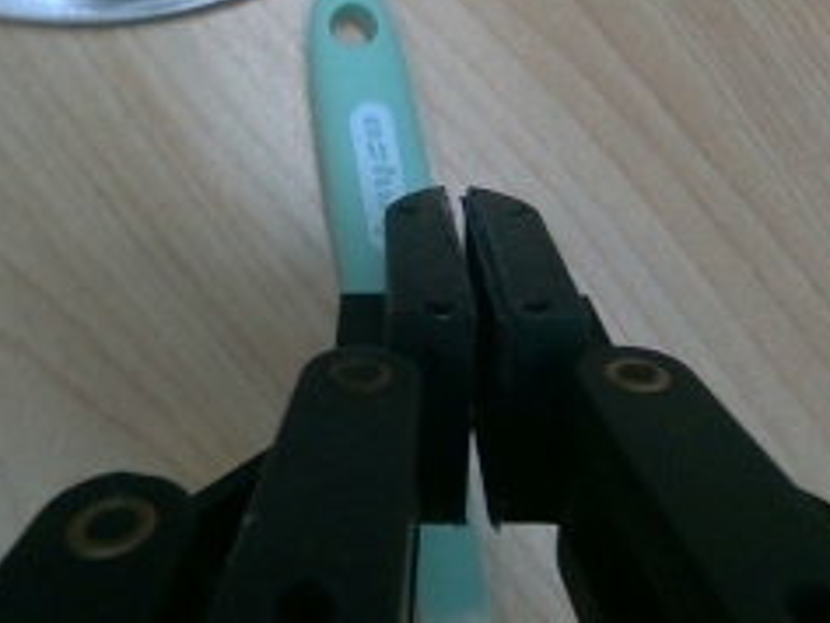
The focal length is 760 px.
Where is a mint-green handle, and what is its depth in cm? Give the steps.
Position in the image: (369, 134)
Edge pixels: (321, 142), (418, 129)
Apparent size = √((418 - 321)² + (142 - 129)²) = 98 px
Physical size ≈ 1.7 cm
Depth = focal length × physical size / apparent size = 760 × 1.7 / 98 = 13.2 cm
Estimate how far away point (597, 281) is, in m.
0.136
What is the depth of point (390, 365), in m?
0.071
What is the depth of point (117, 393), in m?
0.122
